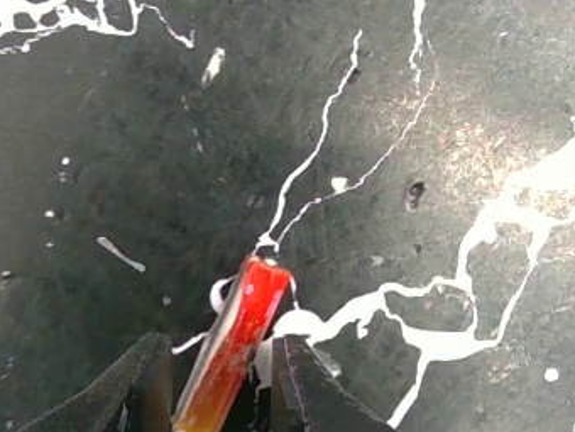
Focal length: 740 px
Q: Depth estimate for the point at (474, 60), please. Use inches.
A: The depth of the point at (474, 60) is 6.1 in.
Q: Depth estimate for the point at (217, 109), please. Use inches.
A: The depth of the point at (217, 109) is 6.3 in.
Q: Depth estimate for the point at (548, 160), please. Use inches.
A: The depth of the point at (548, 160) is 6.1 in.
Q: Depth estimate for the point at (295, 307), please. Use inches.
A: The depth of the point at (295, 307) is 6.3 in.
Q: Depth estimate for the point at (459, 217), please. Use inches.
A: The depth of the point at (459, 217) is 6.2 in.
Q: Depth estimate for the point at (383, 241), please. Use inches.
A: The depth of the point at (383, 241) is 6.3 in.
